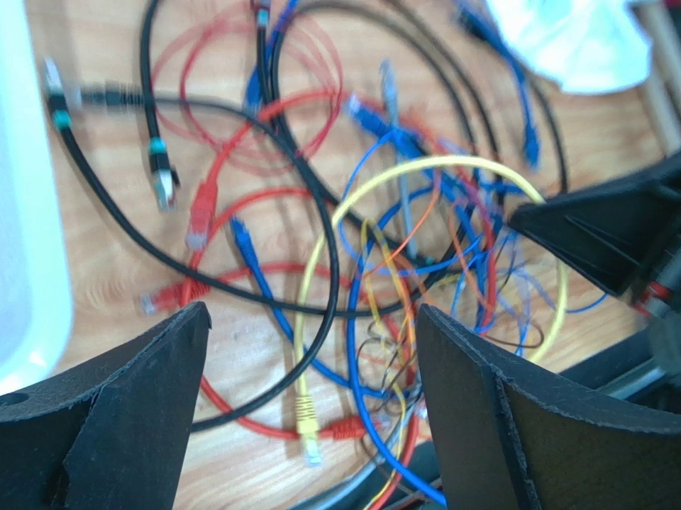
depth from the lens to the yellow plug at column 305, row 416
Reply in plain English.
From the viewpoint of this photo, the yellow plug at column 305, row 416 is 0.307 m away.
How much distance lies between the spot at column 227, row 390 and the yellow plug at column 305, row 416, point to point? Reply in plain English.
A straight line from the spot at column 227, row 390 to the yellow plug at column 305, row 416 would be 0.056 m long.
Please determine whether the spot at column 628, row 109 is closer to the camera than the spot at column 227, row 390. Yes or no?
no
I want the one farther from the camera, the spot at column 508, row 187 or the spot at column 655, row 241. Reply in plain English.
Given the spot at column 508, row 187 and the spot at column 655, row 241, the farther one from the lens is the spot at column 508, row 187.
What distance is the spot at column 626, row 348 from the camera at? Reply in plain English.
The estimated depth of the spot at column 626, row 348 from the camera is 0.469 m.
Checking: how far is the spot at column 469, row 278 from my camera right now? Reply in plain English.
The spot at column 469, row 278 sits 0.384 m from the camera.
